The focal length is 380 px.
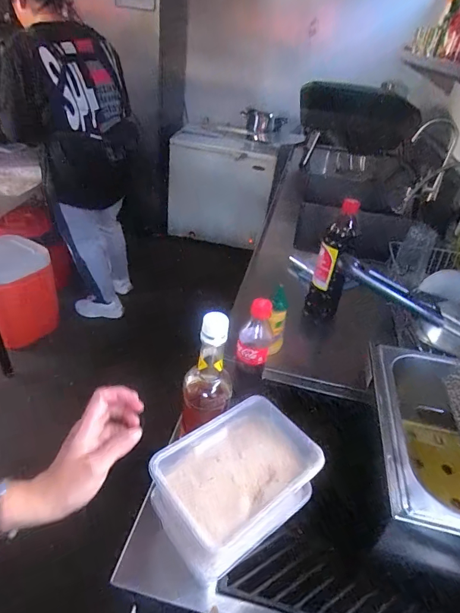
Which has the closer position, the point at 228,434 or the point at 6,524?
the point at 6,524

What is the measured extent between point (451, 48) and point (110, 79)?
1.433m

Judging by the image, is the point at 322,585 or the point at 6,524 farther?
the point at 322,585

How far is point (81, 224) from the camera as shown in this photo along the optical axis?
1.757 meters

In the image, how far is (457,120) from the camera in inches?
67.24

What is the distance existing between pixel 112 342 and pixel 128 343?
9.2 centimetres

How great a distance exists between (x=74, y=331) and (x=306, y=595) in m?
2.070

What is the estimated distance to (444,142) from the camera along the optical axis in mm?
2073

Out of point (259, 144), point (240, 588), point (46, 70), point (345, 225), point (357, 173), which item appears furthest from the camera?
point (259, 144)

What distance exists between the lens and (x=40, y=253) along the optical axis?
1816mm

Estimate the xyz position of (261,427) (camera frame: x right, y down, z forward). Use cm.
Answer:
(4.0, 15.2, 48.1)

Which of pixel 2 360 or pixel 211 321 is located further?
pixel 2 360

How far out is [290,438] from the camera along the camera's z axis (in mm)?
469

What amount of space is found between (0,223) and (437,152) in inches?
92.66

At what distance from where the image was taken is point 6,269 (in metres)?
1.748

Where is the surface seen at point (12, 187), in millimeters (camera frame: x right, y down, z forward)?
(-972, -532, 1713)

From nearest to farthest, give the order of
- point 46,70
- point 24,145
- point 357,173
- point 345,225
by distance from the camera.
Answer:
point 345,225
point 46,70
point 24,145
point 357,173

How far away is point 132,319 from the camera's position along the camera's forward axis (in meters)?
2.333

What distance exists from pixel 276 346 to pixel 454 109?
164.7cm

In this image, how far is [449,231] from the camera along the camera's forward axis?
4.334 feet

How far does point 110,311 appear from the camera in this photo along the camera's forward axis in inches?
84.77

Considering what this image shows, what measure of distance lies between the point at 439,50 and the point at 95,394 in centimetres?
218.0

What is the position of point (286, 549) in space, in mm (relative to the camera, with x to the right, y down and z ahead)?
(72, 308, 486)
